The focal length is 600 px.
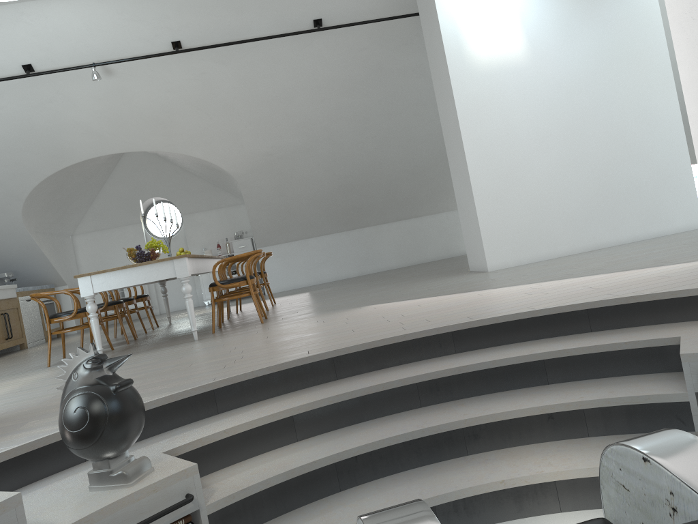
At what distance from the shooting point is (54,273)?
10934 millimetres

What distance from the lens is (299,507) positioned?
105 inches

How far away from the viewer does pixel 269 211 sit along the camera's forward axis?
10.9m

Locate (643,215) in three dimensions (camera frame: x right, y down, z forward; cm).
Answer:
(343, -33, 704)

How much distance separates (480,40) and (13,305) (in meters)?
7.80

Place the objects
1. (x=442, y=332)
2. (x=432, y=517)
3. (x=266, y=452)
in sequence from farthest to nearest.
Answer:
1. (x=442, y=332)
2. (x=266, y=452)
3. (x=432, y=517)

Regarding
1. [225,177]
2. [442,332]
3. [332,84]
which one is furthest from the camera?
[225,177]

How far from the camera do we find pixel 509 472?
2.61 meters

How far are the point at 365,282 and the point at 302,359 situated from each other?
607 cm

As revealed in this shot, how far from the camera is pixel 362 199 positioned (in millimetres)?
11178

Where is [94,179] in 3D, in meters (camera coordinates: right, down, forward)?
(-4.51, -1.15, 10.70)

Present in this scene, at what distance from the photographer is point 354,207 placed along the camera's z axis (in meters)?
11.3

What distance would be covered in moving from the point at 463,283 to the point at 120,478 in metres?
4.27

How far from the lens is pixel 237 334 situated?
540 centimetres

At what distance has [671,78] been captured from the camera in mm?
7120

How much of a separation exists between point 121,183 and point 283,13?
17.0ft

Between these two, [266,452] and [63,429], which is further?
[266,452]

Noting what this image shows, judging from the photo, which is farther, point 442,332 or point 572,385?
point 442,332

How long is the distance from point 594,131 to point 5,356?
331 inches

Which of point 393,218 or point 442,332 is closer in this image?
point 442,332

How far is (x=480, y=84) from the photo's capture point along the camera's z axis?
6.89 metres

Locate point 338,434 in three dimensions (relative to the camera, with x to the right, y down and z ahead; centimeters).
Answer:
(-5, 96, 303)

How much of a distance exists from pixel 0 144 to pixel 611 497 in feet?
30.2
